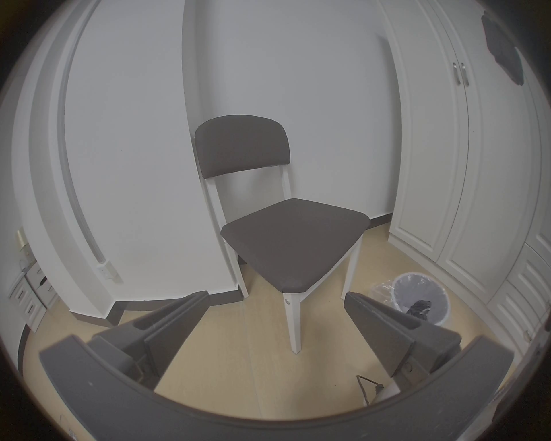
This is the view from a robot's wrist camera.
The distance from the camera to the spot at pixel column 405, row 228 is 29.9 in.
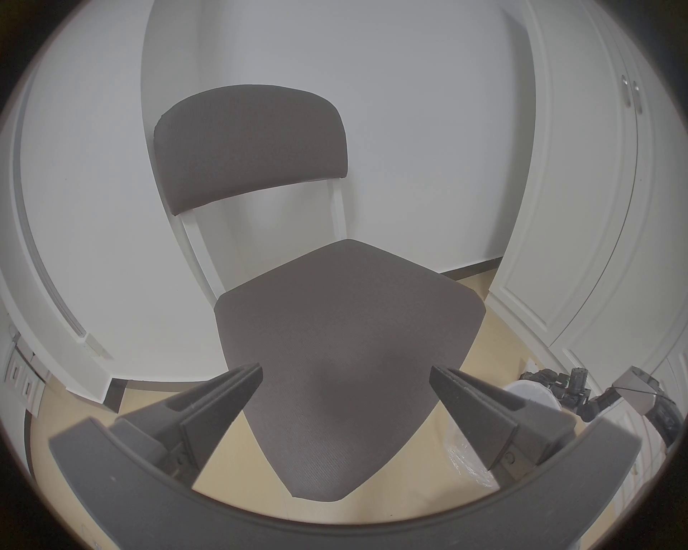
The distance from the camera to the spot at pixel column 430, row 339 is 8.8 in.
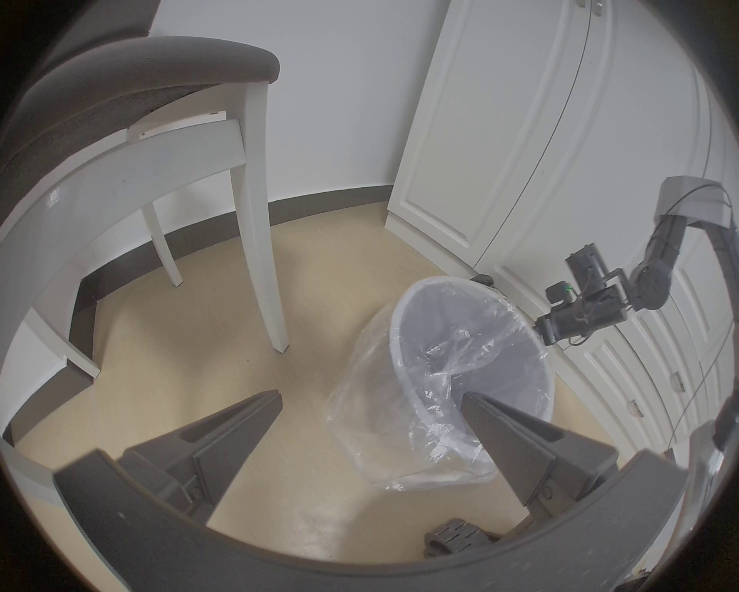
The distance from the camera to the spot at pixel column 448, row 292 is 9.9 in.
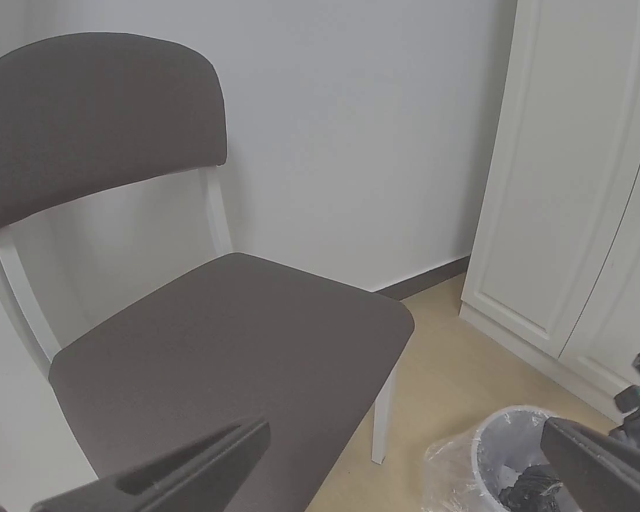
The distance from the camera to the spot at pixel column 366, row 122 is 30.0 in.
